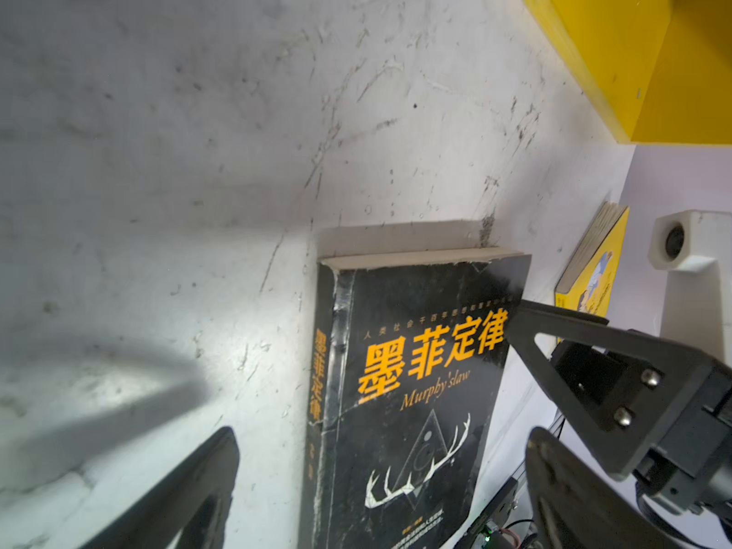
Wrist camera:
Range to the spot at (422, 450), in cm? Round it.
18 centimeters
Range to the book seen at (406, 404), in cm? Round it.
15 centimeters
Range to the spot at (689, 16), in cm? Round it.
28 centimeters
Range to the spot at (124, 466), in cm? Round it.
10 centimeters
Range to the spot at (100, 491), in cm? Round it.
10 centimeters
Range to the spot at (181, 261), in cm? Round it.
9 centimeters
